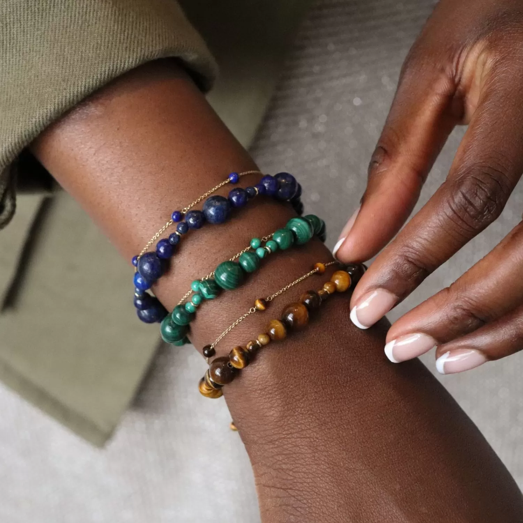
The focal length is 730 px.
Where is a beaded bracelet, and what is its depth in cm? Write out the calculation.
Position in the image: (196, 220)
Edge pixels: (135, 285), (288, 173)
Size in pixels = √((288 - 135)² + (285 - 173)²) = 190 px
Actual size ≈ 6.3 cm
Depth = focal length · actual size / size in pixels = 730 · 6.3 / 190 = 24.2 cm
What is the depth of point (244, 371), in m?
0.244
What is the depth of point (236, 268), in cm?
23.7
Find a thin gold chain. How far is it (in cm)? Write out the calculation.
Position in the image: (190, 207)
Edge pixels: (137, 257), (258, 170)
Size in pixels = √((258 - 137)² + (257 - 170)²) = 149 px
Actual size ≈ 5.0 cm
Depth = focal length · actual size / size in pixels = 730 · 5.0 / 149 = 24.5 cm
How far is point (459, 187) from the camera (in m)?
0.238
